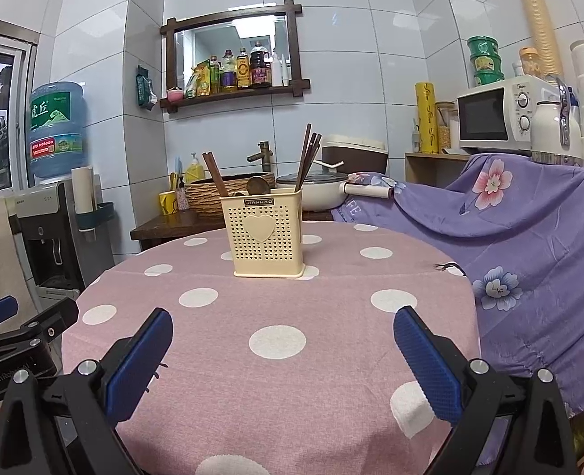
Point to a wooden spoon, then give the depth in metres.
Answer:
(258, 185), 0.504 metres

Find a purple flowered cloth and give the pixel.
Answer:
(550, 230)

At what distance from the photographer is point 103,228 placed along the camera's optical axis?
985 mm

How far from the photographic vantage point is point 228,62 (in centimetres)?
113.7

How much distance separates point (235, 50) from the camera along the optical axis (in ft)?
3.891

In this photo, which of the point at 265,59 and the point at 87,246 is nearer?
the point at 87,246

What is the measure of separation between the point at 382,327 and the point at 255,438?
212mm

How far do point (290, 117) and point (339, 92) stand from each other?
0.952 ft

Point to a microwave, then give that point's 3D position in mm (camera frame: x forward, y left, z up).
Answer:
(502, 116), at (663, -722, 399)

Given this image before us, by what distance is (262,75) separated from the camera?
1.114 m

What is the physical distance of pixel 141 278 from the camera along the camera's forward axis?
20.73 inches

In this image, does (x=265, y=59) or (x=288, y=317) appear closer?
(x=288, y=317)

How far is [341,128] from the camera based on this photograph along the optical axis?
1312 mm

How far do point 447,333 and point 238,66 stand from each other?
1342 mm

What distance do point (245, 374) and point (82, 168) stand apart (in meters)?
0.917

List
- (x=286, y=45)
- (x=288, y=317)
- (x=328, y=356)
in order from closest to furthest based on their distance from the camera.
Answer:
(x=328, y=356) < (x=288, y=317) < (x=286, y=45)

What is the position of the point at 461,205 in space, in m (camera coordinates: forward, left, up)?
(0.778, -0.558, 0.101)

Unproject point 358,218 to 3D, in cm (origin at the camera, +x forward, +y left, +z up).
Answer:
(95.0, -23.4, 6.5)

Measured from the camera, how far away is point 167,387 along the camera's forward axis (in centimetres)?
24.5

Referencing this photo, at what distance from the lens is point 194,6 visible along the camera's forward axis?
3.507 ft
